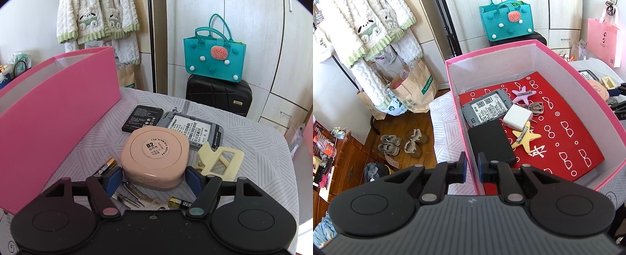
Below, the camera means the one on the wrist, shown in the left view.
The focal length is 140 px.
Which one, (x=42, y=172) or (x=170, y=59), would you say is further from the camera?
(x=170, y=59)

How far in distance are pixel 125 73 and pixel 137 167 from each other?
1078 mm

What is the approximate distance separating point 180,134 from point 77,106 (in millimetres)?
150

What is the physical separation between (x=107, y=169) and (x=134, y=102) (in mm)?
150

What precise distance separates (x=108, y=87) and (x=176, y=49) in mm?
786

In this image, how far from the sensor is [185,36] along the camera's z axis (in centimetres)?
72.7

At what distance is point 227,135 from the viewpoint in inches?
7.96

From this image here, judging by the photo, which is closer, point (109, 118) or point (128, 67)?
point (109, 118)

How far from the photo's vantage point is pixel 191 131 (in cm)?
21.2

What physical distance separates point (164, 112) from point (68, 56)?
26.3 centimetres

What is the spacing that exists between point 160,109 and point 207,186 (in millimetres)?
186

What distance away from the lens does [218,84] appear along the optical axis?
644mm

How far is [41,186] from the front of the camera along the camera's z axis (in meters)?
0.149

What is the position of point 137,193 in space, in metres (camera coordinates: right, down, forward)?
(-0.017, 0.061, 0.149)

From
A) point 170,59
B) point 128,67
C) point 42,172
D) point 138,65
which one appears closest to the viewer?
point 42,172

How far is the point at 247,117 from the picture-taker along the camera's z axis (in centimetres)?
85.8

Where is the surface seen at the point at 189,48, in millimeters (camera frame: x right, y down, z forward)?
(183, -445, 611)

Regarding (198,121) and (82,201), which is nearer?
(82,201)

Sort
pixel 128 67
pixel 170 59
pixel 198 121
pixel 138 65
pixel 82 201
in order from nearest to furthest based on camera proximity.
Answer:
pixel 82 201
pixel 198 121
pixel 170 59
pixel 128 67
pixel 138 65

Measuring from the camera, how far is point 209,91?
0.669 m

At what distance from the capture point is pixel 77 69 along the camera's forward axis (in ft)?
0.539

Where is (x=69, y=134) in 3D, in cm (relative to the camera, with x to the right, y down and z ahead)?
(-12.3, -0.5, 18.9)

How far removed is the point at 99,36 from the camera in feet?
2.323
